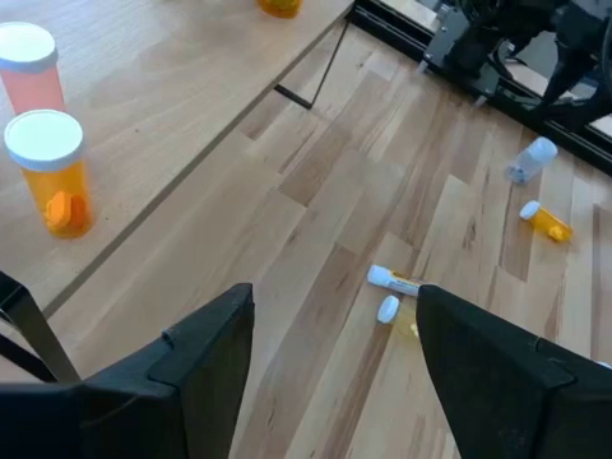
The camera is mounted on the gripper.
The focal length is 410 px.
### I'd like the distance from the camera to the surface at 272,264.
about 39.5 centimeters

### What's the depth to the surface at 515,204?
about 55.1 centimeters

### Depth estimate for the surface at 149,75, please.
about 27.2 centimeters

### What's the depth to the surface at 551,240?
about 53.3 centimeters

